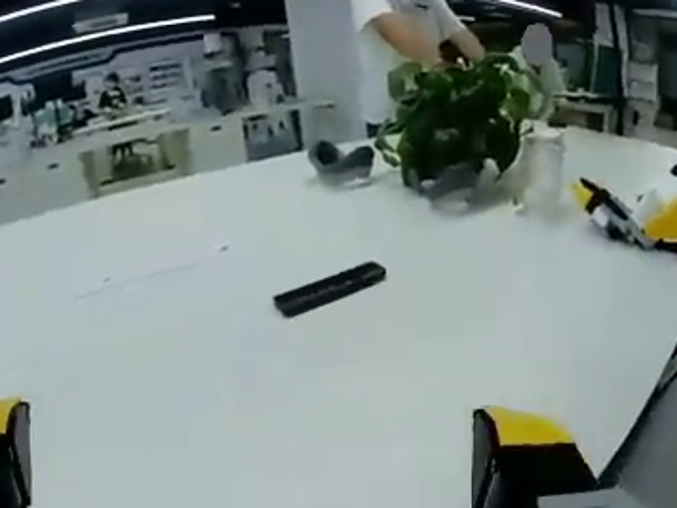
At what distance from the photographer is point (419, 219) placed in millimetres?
685

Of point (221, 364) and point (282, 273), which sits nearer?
point (221, 364)

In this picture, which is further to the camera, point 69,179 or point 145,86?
point 145,86

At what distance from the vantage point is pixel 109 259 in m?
0.614

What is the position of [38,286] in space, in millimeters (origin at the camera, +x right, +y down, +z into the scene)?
(-482, 69, 525)

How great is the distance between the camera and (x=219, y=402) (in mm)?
334

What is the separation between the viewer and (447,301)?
46.2 cm

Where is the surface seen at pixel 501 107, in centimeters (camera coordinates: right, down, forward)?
(35.5, -29.0, 76.0)

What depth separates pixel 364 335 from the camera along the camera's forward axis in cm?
41.8

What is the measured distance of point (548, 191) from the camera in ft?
2.141

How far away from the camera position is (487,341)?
389 millimetres

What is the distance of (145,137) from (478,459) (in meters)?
2.777

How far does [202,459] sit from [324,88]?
2902mm

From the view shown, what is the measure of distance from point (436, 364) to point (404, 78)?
60.9 centimetres

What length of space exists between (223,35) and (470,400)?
15.930 ft

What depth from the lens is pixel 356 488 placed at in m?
0.254

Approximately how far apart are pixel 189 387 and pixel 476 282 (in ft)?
1.164

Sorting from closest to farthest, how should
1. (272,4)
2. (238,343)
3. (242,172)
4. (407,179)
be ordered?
(238,343) < (407,179) < (242,172) < (272,4)

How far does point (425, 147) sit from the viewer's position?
0.770 meters

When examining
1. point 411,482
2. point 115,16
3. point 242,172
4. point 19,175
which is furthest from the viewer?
point 115,16

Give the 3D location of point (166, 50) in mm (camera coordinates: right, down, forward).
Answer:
(-1902, -2322, 3851)

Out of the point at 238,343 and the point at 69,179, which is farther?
the point at 69,179

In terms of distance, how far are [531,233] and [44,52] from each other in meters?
5.001
